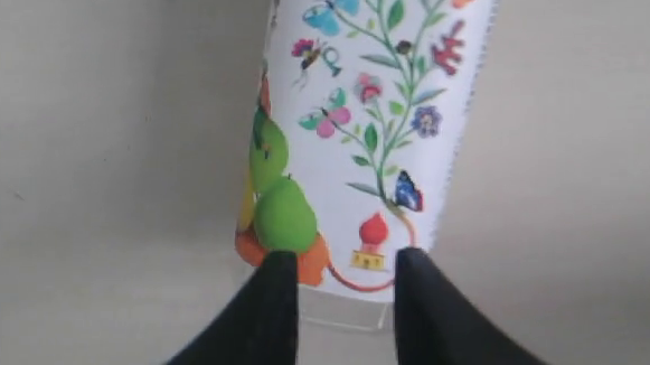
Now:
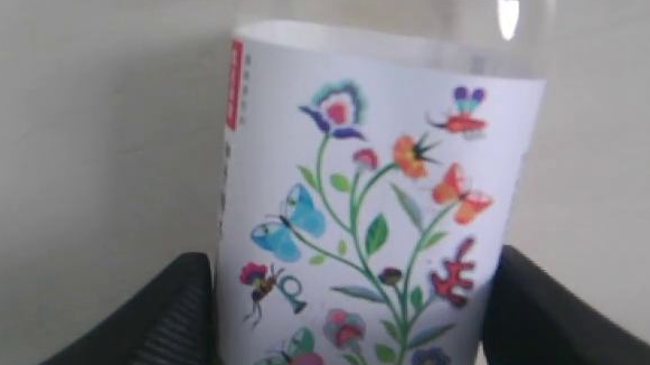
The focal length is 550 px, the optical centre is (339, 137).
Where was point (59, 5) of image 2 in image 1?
out of view
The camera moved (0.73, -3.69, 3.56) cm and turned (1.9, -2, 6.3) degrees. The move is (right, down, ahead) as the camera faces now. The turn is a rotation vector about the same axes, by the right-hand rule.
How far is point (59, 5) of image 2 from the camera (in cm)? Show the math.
Same point in image 1: out of view, so can't triangulate
Estimated depth ≈ 17.6 cm
